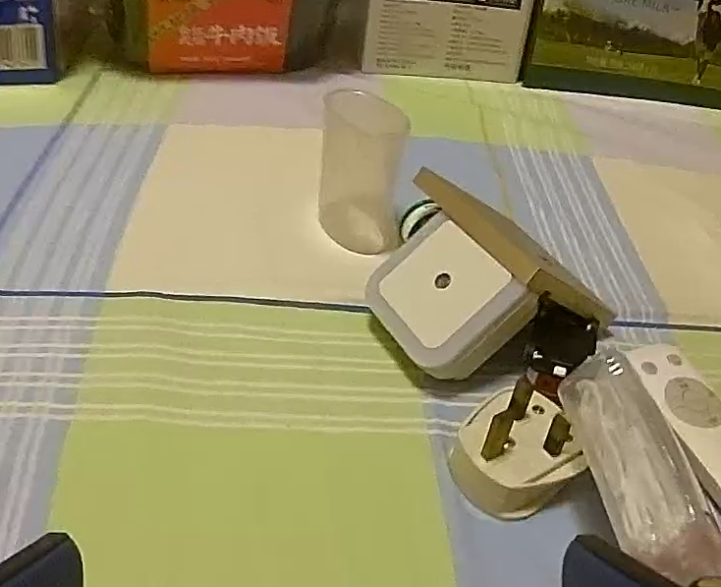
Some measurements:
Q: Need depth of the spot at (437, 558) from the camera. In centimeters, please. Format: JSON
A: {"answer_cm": 25.0}
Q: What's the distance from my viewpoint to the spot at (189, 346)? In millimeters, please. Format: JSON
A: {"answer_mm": 319}
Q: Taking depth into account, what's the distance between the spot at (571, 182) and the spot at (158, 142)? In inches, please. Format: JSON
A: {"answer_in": 10.6}
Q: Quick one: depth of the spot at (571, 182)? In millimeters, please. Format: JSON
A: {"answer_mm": 472}
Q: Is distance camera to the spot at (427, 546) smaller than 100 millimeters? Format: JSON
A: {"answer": false}
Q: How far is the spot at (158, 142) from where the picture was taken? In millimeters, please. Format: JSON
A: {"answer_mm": 451}
